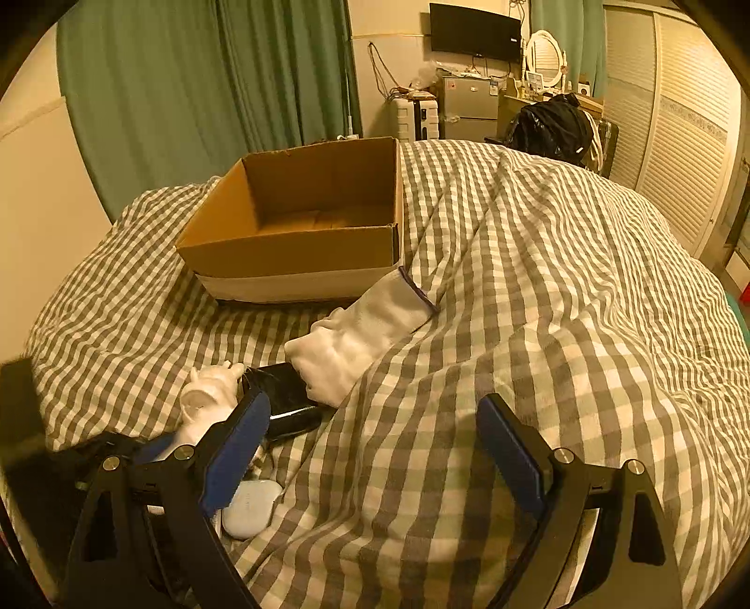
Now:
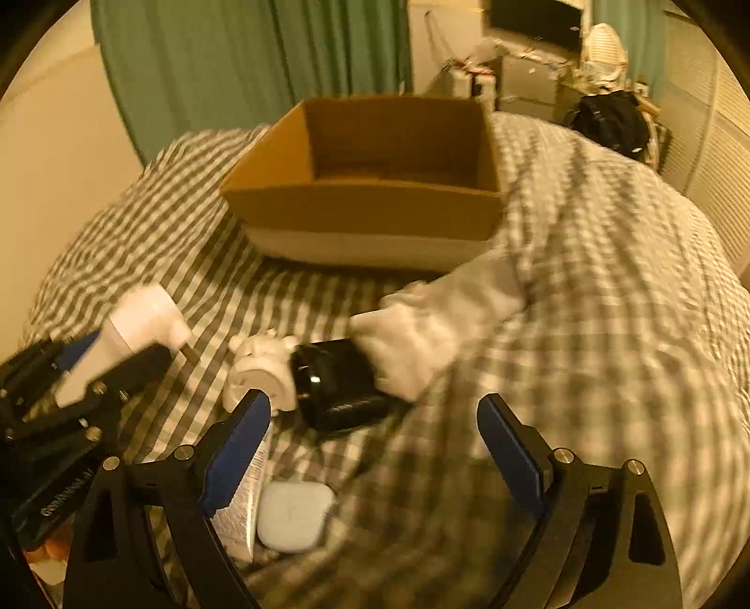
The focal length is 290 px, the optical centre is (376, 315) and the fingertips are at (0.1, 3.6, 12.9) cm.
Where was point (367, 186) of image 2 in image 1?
[298, 233]
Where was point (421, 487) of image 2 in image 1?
[342, 472]
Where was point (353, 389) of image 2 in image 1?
[294, 401]
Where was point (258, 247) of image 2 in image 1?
[212, 293]
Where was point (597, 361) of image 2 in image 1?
[478, 353]
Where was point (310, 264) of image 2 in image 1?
[257, 304]
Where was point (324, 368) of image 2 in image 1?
[270, 387]
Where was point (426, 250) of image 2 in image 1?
[354, 281]
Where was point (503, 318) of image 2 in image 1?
[412, 329]
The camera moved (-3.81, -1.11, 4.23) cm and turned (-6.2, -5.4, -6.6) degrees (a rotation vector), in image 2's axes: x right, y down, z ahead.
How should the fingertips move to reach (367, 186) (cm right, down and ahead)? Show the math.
Match in image 1: (298, 233)
Lens distortion: too large to triangulate
Depth by eye ≈ 17.3 cm
Right of the camera ≈ -0.5 cm
Down from the camera ≈ -8.2 cm
From the fingertips = (right, down, depth) - fingertips = (-0.5, -8.2, 17.3) - (0.1, 3.6, 12.9) = (-0.6, -11.8, 4.4) cm
Between the fingers? no
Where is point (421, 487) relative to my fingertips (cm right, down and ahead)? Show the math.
Match in image 1: (342, 472)
Lens distortion: too large to triangulate
Depth by eye ≈ 12.6 cm
Right of the camera ≈ 2.3 cm
Down from the camera ≈ 8.7 cm
From the fingertips = (right, down, depth) - fingertips = (2.3, 8.7, 12.6) - (0.1, 3.6, 12.9) = (2.2, 5.1, -0.3) cm
Between the fingers? no
